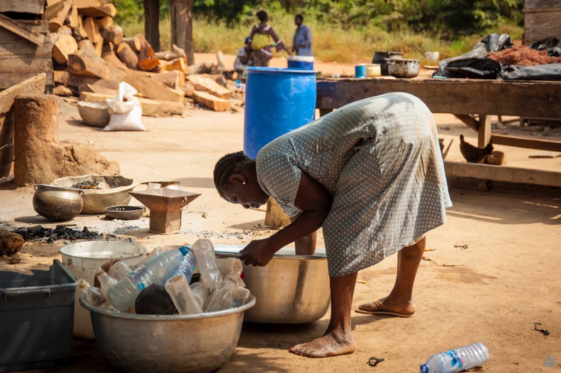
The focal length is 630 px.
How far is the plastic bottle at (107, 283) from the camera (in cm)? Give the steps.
Edges: (99, 267), (108, 299)
Real span ≈ 14.8 cm
Apparent span = √((108 - 99)² + (299 - 267)²) = 33 px
Distance from the camera = focal length × real span / apparent span = 630 × 14.8 / 33 = 282.5 cm
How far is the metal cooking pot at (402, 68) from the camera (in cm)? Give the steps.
Edges: (387, 67), (420, 67)
Real span ≈ 33.5 cm
Apparent span = 420 - 387 = 33 px
Distance from the camera = focal length × real span / apparent span = 630 × 33.5 / 33 = 639.5 cm
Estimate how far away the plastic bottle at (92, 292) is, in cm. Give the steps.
Edges: (81, 278), (100, 306)
Real span ≈ 14.7 cm
Apparent span = √((100 - 81)² + (306 - 278)²) = 34 px
Distance from the camera = focal length × real span / apparent span = 630 × 14.7 / 34 = 272.4 cm
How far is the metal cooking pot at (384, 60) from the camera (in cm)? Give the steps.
Edges: (372, 57), (402, 57)
Real span ≈ 33.1 cm
Apparent span = 402 - 372 = 30 px
Distance from the camera = focal length × real span / apparent span = 630 × 33.1 / 30 = 695.1 cm
